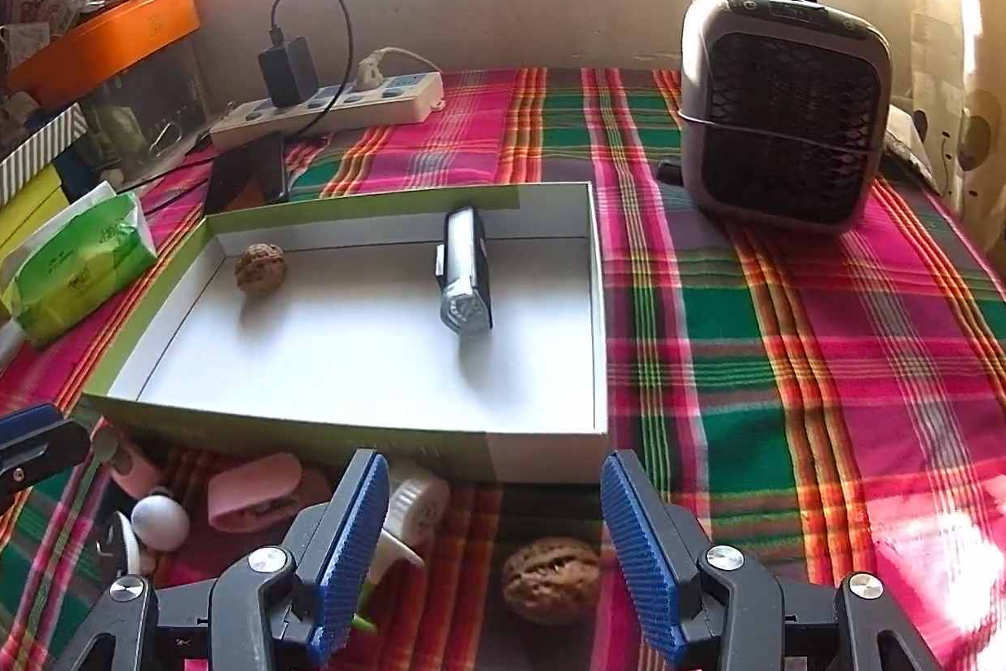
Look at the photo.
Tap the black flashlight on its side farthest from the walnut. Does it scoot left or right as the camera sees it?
left

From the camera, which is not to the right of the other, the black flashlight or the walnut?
the walnut

